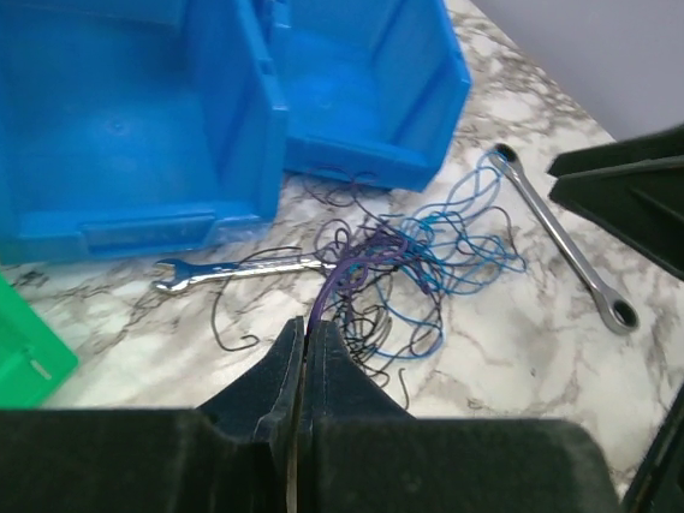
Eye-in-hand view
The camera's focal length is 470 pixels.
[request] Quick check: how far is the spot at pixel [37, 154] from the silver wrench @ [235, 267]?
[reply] Straight line: 147 mm.
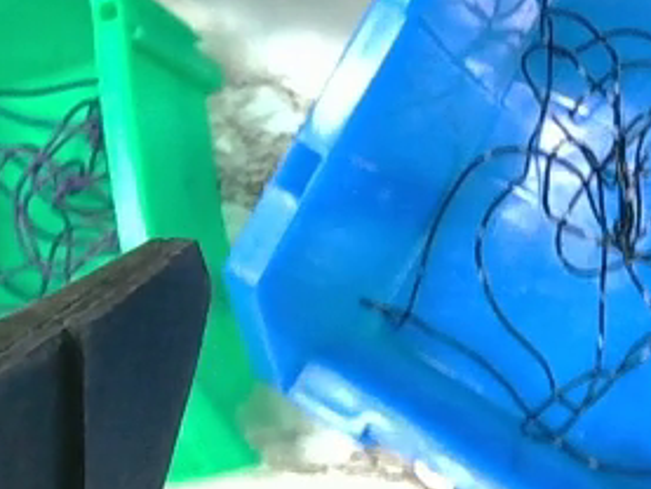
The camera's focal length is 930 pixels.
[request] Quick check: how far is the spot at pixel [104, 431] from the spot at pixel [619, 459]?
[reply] Straight line: 220 mm.
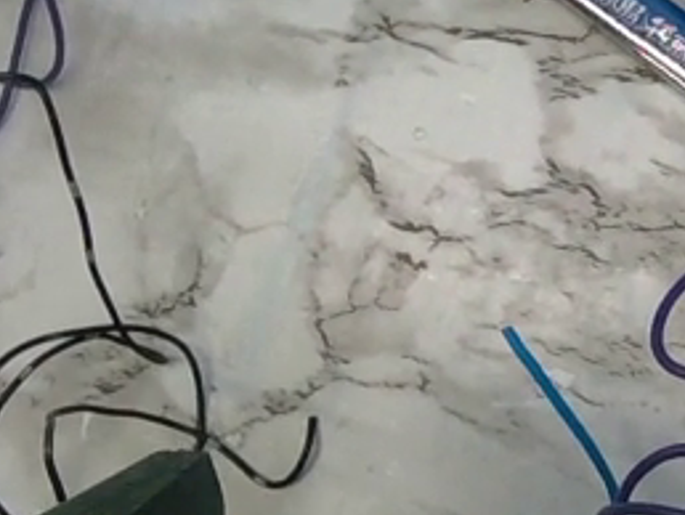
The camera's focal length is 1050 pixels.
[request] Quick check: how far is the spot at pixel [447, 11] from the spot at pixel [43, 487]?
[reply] Straight line: 131 mm.
